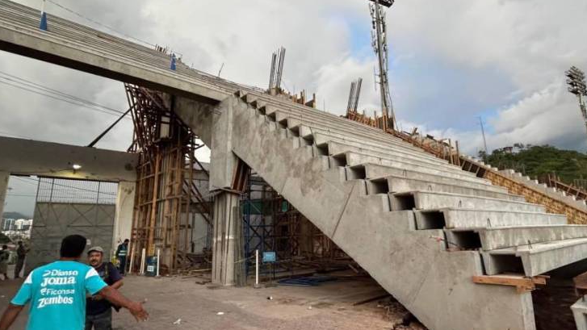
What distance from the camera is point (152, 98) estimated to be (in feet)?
52.4

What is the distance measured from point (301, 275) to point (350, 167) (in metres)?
6.94

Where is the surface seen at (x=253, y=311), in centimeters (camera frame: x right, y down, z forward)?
(-72, 274, 650)

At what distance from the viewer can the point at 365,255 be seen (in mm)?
5707

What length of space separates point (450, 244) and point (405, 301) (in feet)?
3.79

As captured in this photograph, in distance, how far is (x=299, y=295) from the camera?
802 centimetres

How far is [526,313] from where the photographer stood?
360 cm

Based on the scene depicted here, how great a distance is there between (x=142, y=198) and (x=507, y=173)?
59.7 ft

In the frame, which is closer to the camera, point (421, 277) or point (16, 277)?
point (421, 277)

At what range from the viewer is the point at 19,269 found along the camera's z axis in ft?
50.4

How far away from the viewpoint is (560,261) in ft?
15.3

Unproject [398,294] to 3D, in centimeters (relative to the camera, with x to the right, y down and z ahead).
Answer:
(163, 198, 507)

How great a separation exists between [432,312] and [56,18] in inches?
564

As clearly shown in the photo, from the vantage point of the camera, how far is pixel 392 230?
5251 millimetres

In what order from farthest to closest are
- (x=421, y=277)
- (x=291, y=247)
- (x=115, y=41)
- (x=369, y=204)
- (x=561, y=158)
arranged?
(x=561, y=158), (x=291, y=247), (x=115, y=41), (x=369, y=204), (x=421, y=277)

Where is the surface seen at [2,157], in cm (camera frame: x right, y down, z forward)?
(-1146, -30, 1483)

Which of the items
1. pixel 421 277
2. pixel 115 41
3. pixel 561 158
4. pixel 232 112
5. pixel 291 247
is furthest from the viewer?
pixel 561 158

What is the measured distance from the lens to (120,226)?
56.0 feet

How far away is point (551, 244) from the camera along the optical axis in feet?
16.5

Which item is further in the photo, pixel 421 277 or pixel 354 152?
pixel 354 152

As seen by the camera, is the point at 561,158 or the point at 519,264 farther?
the point at 561,158

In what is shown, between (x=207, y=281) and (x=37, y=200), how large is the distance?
12037 mm

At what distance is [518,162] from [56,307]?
5695cm
